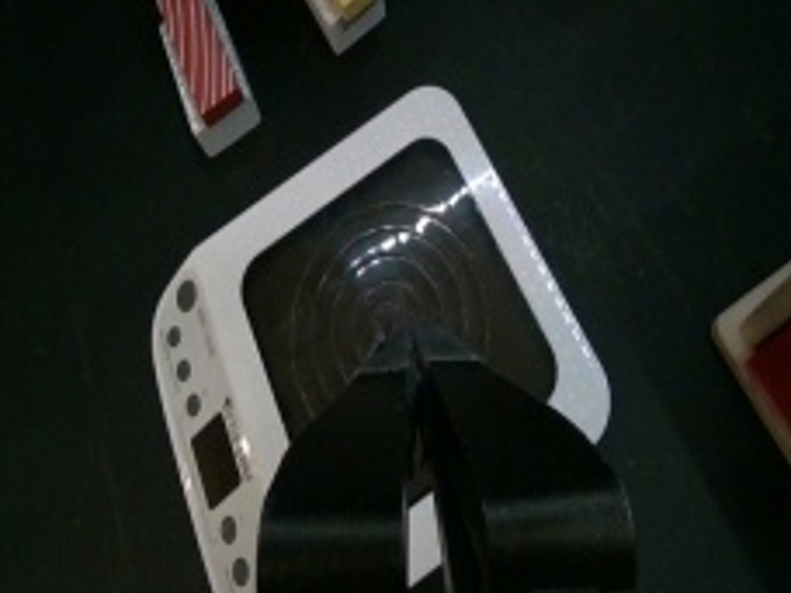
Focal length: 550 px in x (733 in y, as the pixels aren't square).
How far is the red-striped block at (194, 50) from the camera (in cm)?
33.0
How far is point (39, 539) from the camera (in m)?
0.28
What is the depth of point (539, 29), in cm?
31.4
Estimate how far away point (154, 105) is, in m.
0.36
